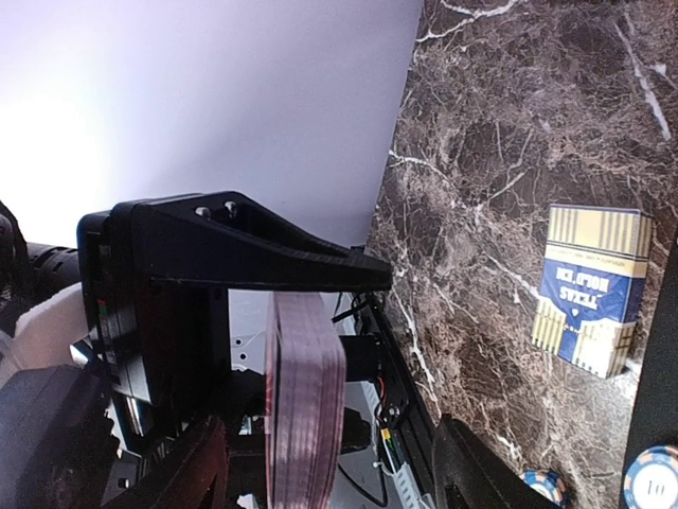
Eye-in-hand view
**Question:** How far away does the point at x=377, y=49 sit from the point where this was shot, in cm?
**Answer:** Estimated at 45.3 cm.

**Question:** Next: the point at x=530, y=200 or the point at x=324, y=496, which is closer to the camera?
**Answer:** That's the point at x=324, y=496.

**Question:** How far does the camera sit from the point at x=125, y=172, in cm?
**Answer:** Close to 47.6 cm.

